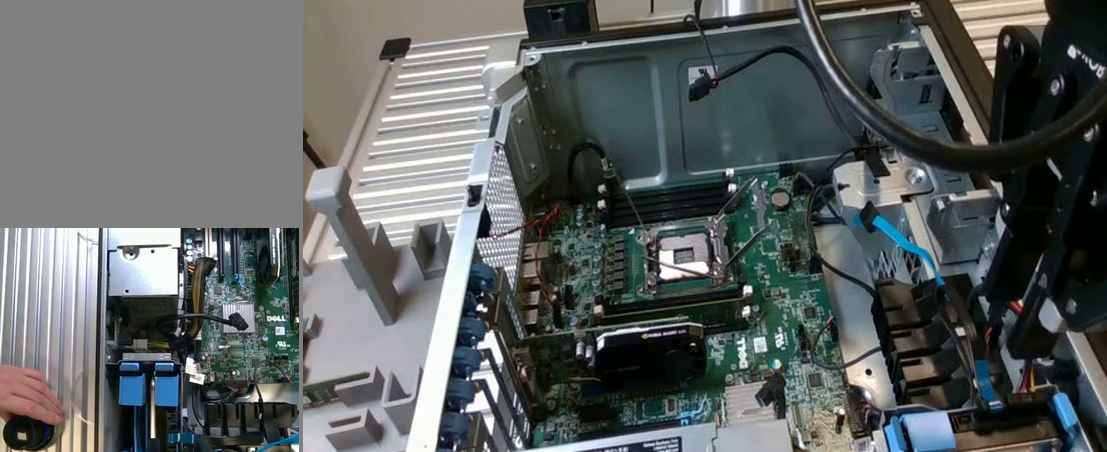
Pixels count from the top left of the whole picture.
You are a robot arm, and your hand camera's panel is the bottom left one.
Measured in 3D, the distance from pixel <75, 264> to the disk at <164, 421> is 31.6 cm.
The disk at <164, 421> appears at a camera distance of 22.1 cm.
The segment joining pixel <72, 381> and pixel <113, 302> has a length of 20.6 cm.
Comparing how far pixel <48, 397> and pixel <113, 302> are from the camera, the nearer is pixel <113, 302>.
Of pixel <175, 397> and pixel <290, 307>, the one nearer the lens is pixel <175, 397>.
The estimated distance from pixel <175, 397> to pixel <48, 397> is 23.1 cm.
